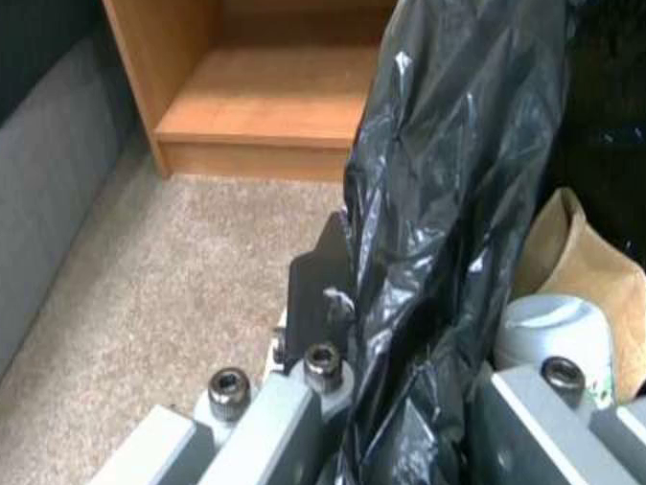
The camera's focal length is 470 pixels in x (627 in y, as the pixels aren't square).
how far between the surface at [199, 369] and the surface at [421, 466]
469 mm
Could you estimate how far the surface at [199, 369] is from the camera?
521 mm
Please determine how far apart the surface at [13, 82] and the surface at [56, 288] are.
213 mm
